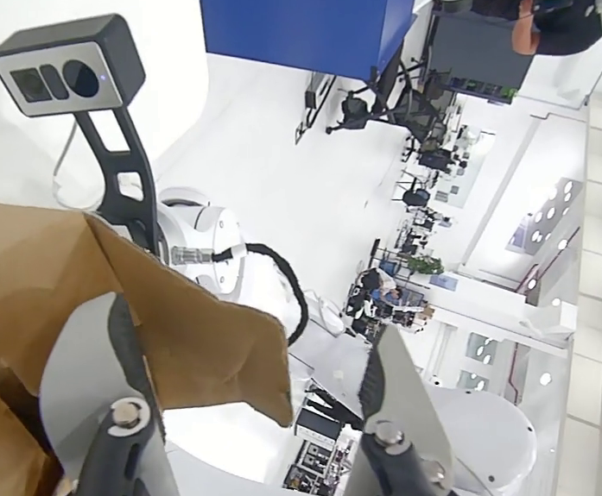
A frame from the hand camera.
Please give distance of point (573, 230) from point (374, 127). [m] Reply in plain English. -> The direct distance between point (573, 230) and point (374, 127) works out to 4.30 meters.
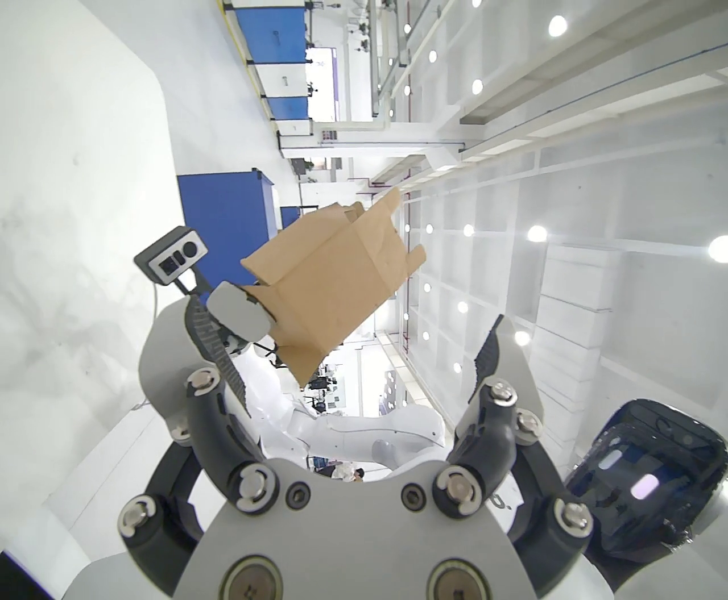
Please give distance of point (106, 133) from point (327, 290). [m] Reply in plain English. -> The direct distance between point (106, 133) and point (327, 290) works out to 0.48 meters.
